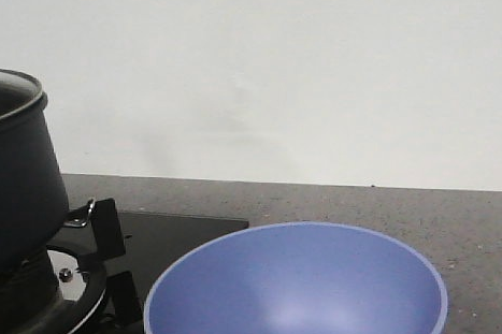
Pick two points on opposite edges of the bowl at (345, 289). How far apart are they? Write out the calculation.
Real size ≈ 13.5 cm
Edge pixels: (144, 327), (444, 321)
Apparent size = √((444 − 144)² + (327 − 321)²) = 300 px
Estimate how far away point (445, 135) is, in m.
0.51
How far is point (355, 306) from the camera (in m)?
0.33
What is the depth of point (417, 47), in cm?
47.6
